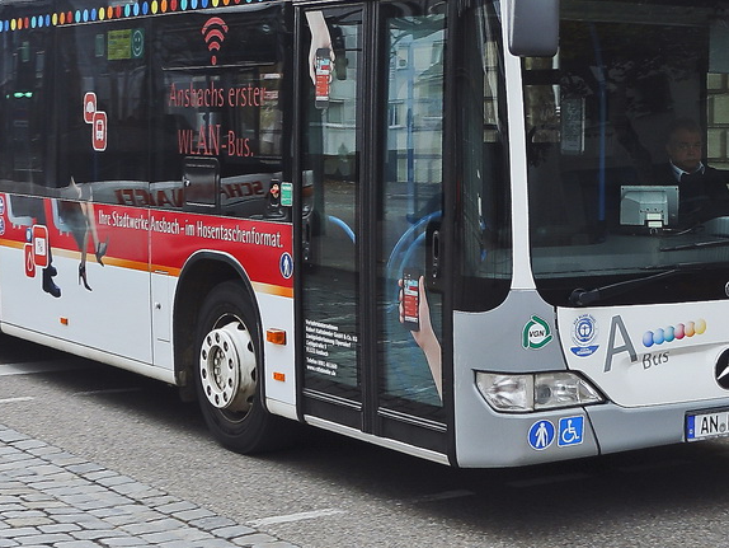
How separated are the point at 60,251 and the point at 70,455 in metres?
2.30

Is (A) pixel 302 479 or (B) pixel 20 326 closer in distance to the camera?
(A) pixel 302 479

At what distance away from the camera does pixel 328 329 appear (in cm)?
779

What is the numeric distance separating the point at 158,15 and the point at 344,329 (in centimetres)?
260

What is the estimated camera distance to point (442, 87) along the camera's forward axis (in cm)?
693

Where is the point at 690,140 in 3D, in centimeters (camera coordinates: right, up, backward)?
(140, 57, -712)

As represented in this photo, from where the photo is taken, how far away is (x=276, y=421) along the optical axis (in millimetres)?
8418

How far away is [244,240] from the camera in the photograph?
8456mm

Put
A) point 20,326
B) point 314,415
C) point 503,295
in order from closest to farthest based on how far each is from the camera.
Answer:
point 503,295, point 314,415, point 20,326

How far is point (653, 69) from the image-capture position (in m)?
7.07

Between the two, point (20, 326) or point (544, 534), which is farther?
point (20, 326)

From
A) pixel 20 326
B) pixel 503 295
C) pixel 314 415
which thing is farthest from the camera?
pixel 20 326

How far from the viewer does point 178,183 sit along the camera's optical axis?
9.11 meters

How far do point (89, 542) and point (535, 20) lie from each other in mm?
2708

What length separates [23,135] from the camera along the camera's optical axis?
1113cm

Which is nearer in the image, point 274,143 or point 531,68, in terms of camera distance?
point 531,68

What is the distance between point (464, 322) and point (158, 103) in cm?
315

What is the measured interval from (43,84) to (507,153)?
494 cm

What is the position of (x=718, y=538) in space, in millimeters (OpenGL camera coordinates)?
(1457, -1088, -6897)

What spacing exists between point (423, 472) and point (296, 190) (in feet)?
5.09

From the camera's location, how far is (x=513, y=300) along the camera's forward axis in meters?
6.72

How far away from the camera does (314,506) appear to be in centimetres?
749

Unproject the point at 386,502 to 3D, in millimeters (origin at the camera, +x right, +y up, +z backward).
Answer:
(102, -1031, -7610)
